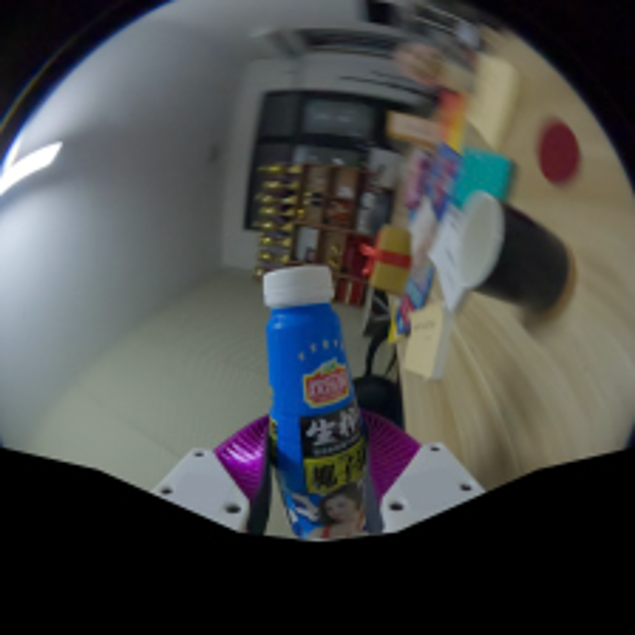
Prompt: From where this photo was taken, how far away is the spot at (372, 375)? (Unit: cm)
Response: 161.7 cm.

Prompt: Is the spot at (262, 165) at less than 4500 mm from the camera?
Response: Yes.

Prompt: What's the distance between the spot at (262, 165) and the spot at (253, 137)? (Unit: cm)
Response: 48.3 cm.

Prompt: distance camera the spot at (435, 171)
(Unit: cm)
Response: 51.4 cm.

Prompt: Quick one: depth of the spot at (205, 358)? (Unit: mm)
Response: 2002 mm.

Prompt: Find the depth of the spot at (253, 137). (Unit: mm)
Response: 2726 mm.

